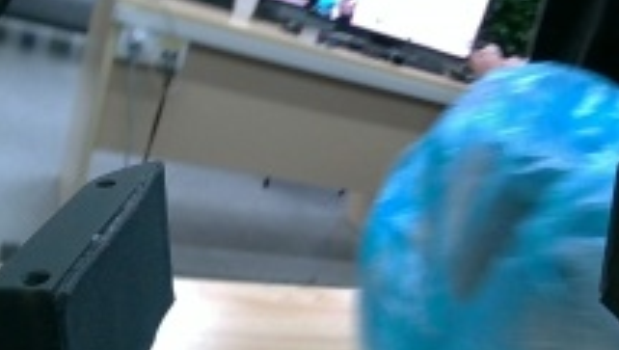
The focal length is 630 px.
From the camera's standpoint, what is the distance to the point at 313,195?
110.37 inches

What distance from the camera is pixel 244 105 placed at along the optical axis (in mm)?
1749

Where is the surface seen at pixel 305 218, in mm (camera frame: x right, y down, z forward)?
(-15, 174, 2542)

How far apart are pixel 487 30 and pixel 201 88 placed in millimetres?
1102

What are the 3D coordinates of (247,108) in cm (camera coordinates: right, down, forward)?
(-17.1, -18.6, 175.9)

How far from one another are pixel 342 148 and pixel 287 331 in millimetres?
1385

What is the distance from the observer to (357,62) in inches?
71.84

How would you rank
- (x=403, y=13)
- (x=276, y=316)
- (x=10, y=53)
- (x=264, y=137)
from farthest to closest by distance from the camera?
(x=10, y=53) > (x=403, y=13) > (x=264, y=137) > (x=276, y=316)

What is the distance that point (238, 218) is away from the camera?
2348 mm

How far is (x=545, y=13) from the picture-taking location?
1568 mm

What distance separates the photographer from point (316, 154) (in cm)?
191.0

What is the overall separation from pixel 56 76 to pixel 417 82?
77.89 inches

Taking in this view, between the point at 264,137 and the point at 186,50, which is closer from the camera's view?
the point at 186,50

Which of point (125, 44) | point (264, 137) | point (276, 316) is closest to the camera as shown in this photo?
point (276, 316)

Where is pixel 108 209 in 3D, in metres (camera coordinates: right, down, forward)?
(-0.027, 0.005, 0.085)

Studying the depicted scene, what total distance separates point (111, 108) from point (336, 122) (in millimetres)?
644

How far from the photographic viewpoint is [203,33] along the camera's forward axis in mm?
1624

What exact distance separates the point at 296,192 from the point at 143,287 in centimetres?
267.1

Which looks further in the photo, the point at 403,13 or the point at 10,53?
the point at 10,53

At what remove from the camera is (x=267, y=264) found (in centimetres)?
208.7

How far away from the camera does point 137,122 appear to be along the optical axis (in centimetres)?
165.4

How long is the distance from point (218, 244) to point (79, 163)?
0.571 meters
